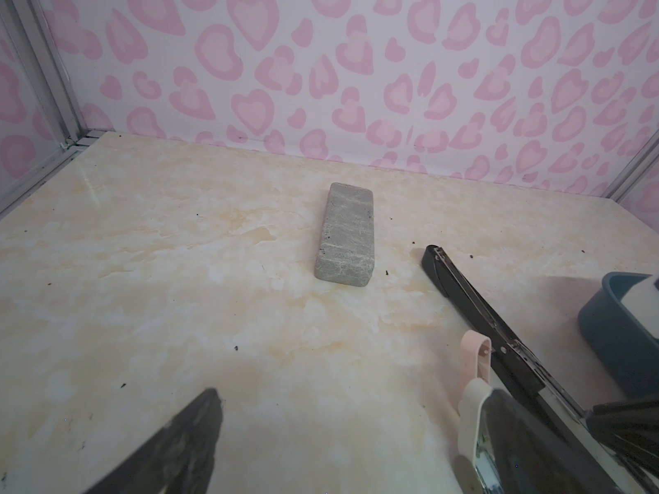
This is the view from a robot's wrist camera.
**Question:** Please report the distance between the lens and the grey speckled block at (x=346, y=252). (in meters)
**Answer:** 0.313 m

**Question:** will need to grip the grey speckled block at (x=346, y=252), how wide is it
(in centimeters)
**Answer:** 6.3 cm

